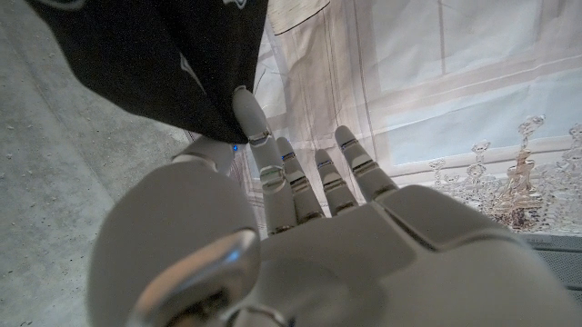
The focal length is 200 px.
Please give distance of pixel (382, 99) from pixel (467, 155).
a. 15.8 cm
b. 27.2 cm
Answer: a
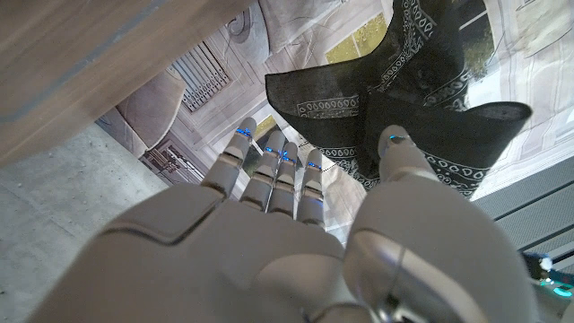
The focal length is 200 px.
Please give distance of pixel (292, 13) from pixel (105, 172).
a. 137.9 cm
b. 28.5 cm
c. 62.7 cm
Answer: c
